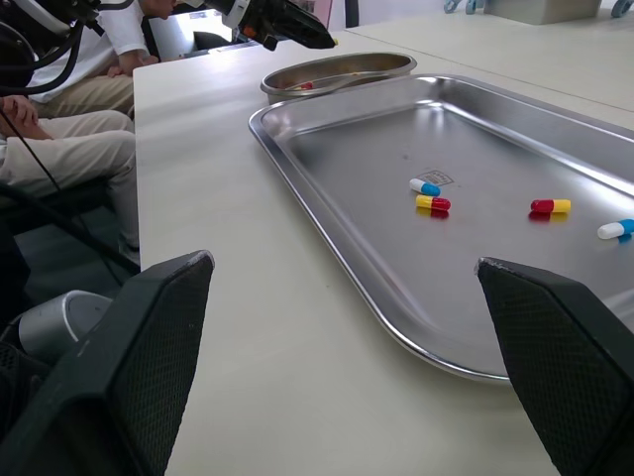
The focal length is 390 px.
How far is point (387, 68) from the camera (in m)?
0.463
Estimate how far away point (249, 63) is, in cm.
59.6
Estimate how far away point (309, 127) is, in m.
0.351
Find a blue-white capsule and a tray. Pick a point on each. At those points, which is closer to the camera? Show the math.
Blue-white capsule: at (417, 183), depth ≈ 24.7 cm
Tray: at (500, 149), depth ≈ 28.4 cm
Compare the depths: 24.7 < 28.4
Answer: blue-white capsule
